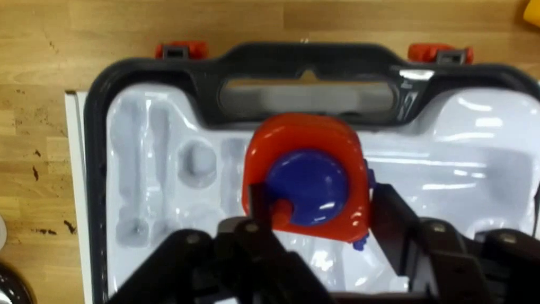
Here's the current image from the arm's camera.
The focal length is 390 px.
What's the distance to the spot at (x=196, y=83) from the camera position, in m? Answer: 0.245
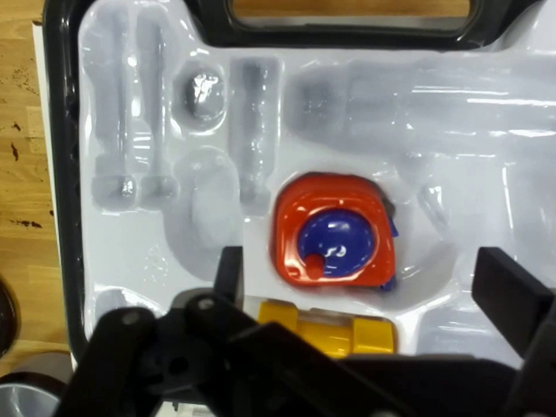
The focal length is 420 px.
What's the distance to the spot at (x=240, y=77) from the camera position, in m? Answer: 0.195
